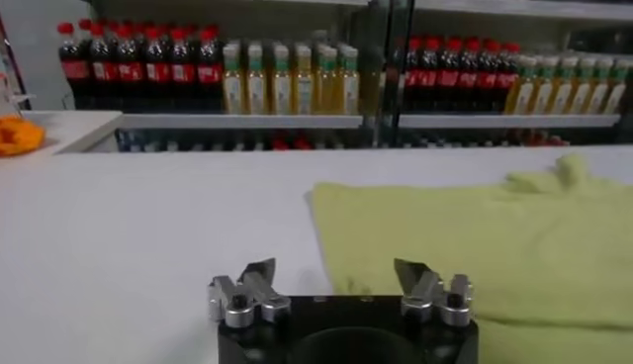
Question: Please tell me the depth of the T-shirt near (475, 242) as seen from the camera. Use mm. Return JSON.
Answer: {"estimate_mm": 327}

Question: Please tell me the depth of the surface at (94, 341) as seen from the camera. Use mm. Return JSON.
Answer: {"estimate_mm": 210}

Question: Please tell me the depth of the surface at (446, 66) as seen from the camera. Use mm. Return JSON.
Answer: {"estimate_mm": 1044}

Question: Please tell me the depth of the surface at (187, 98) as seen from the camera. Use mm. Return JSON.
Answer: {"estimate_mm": 967}

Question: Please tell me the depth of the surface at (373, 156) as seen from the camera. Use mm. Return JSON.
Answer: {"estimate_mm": 524}

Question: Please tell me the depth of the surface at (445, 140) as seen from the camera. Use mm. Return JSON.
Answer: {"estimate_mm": 1286}

